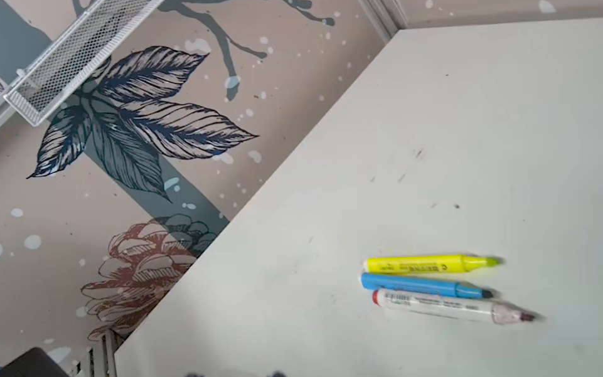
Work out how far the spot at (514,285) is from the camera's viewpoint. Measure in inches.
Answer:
approximately 14.8 inches
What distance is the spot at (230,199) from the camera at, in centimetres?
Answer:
approximately 76.4 centimetres
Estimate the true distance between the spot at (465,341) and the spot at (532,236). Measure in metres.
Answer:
approximately 0.101 metres
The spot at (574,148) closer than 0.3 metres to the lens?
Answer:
no
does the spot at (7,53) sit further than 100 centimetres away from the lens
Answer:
no
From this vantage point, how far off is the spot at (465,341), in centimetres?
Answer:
approximately 37.1 centimetres
